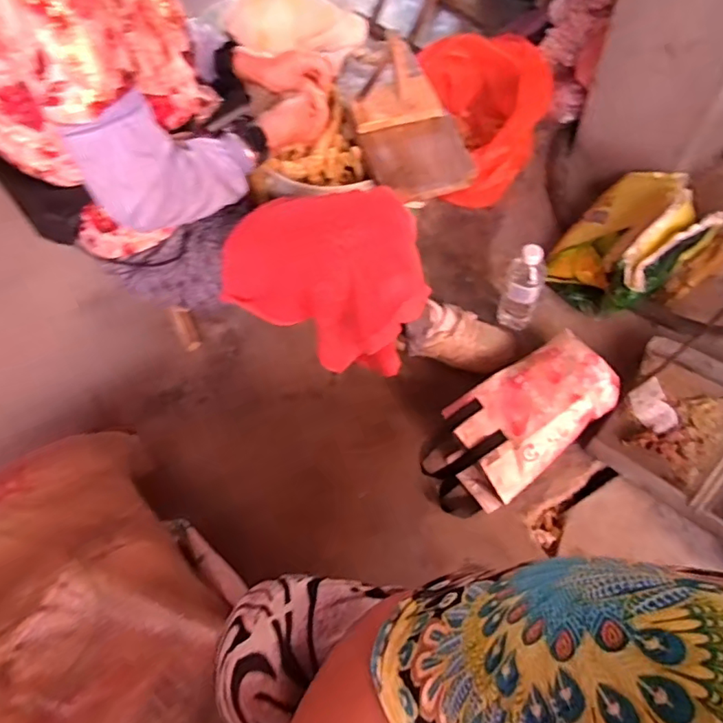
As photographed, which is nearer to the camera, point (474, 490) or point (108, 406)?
point (474, 490)

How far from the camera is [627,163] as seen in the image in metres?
1.104

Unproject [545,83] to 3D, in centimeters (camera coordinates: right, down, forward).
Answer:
(40.9, -61.9, 114.9)

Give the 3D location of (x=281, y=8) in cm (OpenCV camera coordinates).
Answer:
(-14.7, -64.8, 95.9)

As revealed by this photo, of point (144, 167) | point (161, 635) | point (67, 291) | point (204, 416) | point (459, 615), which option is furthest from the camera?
point (67, 291)

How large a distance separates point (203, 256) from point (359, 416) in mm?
388

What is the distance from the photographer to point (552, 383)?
2.828 ft

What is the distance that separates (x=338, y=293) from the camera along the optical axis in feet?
2.211

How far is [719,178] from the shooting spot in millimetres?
1054

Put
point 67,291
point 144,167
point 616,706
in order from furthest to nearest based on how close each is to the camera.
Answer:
point 67,291
point 144,167
point 616,706

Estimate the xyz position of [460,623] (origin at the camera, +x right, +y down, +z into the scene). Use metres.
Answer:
(0.052, 0.137, 0.277)

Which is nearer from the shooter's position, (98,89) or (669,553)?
(98,89)

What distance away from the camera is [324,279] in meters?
0.667

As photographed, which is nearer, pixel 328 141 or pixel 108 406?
pixel 328 141

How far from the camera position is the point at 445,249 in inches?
46.89

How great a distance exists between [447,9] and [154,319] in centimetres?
121.1

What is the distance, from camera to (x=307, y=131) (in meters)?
0.832

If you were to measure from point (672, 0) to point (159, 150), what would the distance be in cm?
84.0

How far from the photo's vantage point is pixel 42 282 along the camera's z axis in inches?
47.46

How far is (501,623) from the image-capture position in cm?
24.7

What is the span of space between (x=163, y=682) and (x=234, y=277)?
20.31 inches

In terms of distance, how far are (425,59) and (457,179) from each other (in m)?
0.646

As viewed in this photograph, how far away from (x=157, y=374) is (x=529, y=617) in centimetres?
97.0
